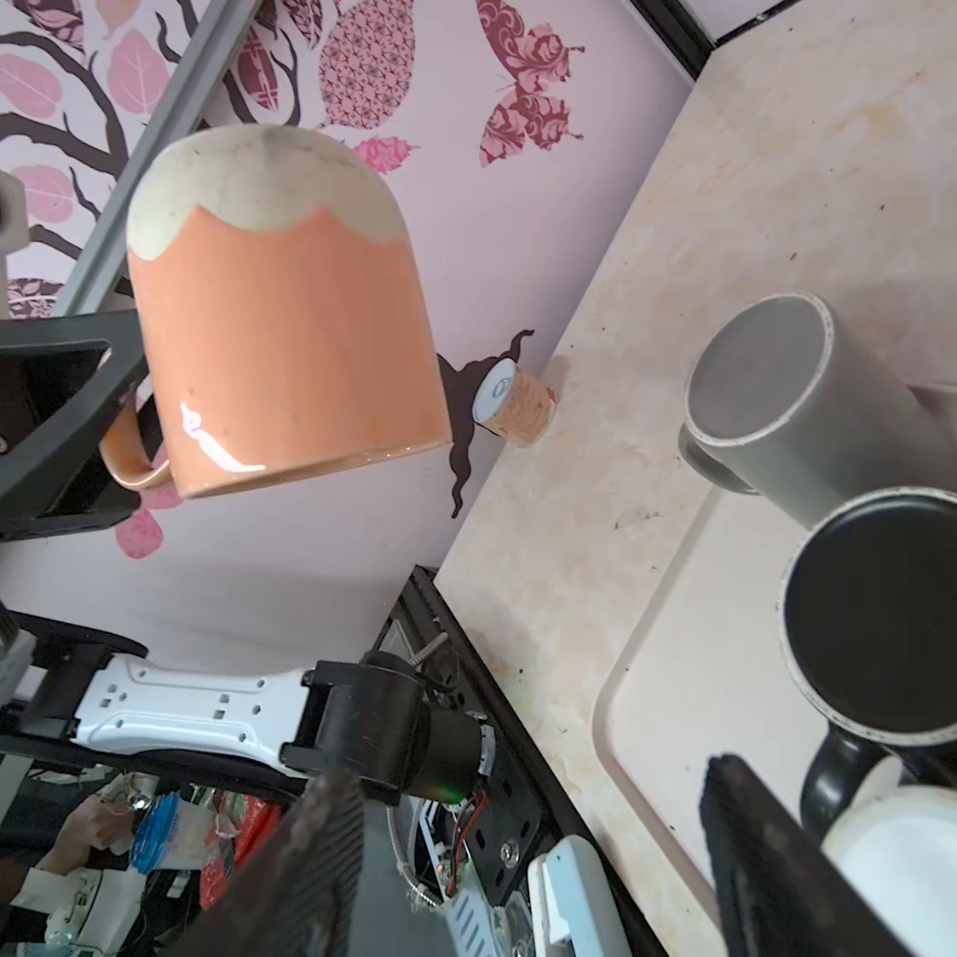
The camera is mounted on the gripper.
Is the 3.9 cm finger gap wide enough to fit the orange mug at pixel (284, 319)? -> no
Move the orange mug at pixel (284, 319), not the camera: which way, horizontally, gets it centred in the image? -> right
With the black mug at pixel (948, 656) as reference, answer right or left: where is the orange mug at pixel (284, 319) in the image? -> left
